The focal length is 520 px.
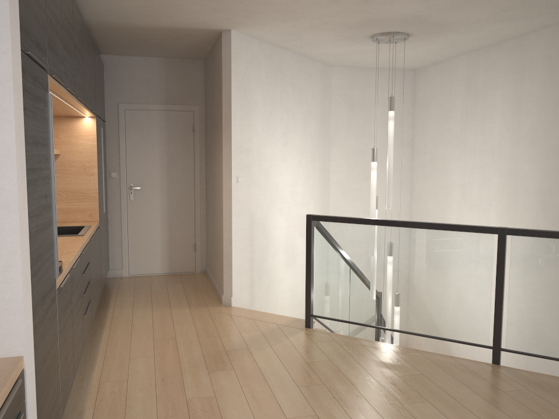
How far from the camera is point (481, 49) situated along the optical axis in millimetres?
5770

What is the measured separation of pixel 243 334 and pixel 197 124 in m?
3.08

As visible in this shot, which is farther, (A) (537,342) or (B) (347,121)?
(B) (347,121)

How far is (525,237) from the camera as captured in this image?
3627 millimetres

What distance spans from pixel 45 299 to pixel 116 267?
4.20 m

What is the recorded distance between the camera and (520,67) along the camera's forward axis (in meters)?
5.18

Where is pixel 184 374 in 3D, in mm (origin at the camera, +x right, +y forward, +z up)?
(-650, 3551, -1137)

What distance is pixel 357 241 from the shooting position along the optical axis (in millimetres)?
4268

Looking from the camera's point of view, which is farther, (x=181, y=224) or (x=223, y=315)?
(x=181, y=224)

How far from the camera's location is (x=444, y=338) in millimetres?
3972

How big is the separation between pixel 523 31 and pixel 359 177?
9.12 feet

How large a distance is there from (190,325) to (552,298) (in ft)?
9.49

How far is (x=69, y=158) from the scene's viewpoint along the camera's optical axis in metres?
5.02

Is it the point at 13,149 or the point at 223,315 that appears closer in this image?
the point at 13,149

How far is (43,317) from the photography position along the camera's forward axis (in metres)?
2.29

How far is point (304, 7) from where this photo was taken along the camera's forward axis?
166 inches

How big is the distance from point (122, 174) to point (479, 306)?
4.37 meters

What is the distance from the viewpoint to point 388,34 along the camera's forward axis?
503 cm

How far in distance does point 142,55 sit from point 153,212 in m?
1.91

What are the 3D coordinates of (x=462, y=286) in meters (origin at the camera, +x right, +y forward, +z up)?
(1.36, 3.87, -0.57)

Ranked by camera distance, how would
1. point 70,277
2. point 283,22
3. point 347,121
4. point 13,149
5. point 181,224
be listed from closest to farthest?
point 13,149 < point 70,277 < point 283,22 < point 181,224 < point 347,121

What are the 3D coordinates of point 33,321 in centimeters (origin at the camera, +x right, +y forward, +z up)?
(-100, 209, -46)

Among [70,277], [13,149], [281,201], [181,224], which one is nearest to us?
[13,149]
